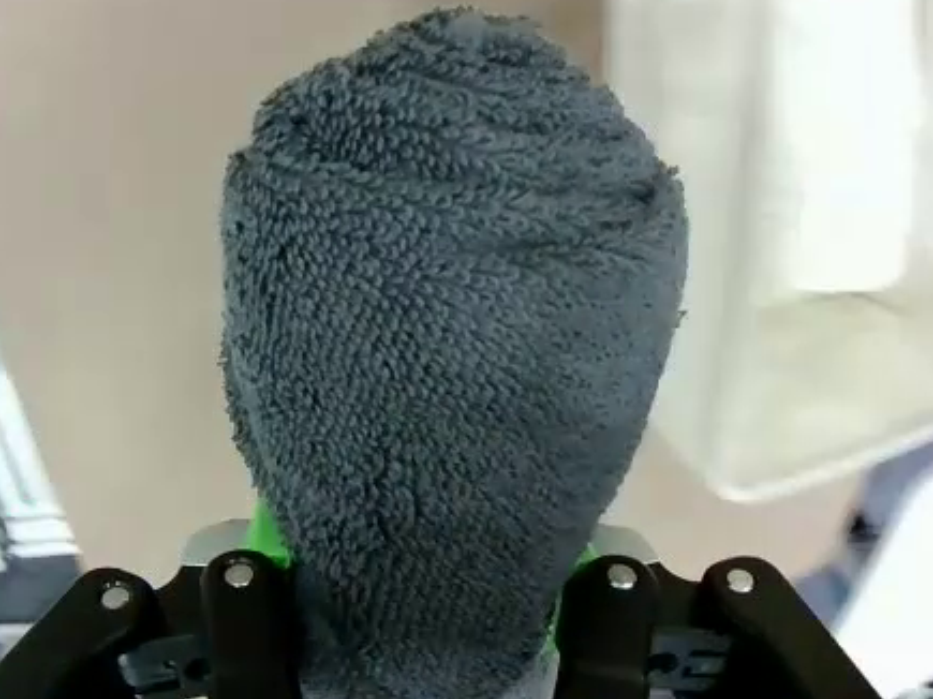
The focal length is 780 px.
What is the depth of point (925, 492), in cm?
62.2
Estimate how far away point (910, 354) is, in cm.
39.3
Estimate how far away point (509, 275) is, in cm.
9.3
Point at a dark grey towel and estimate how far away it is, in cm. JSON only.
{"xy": [453, 224], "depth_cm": 9.3}
